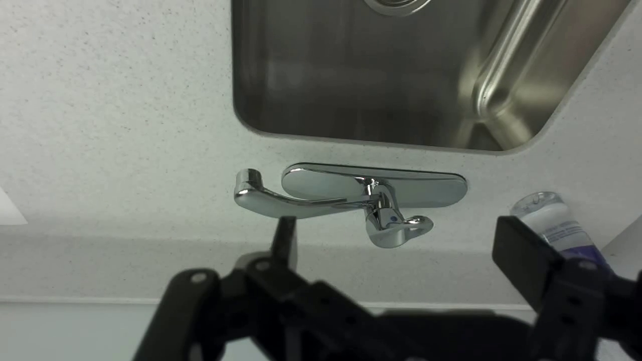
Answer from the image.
[request] Which is the more faraway one, the nozzle at pixel (281, 204) or the chrome lever handle at pixel (388, 237)?
[A] the chrome lever handle [B] the nozzle
[reply] A
[request] Estimate how far from the lens the surface at (125, 191) is.
[A] 79.4 centimeters [B] 49.5 centimeters [C] 204.3 centimeters [D] 127.4 centimeters
[reply] B
[request] Quick one: depth of the surface at (212, 290)?
[A] 19.3 centimeters [B] 5.5 centimeters [C] 10.3 centimeters [D] 36.2 centimeters
[reply] C
[request] What distance is the surface at (48, 126) from the camera at?
[A] 41.6 centimeters [B] 79.4 centimeters
[reply] A
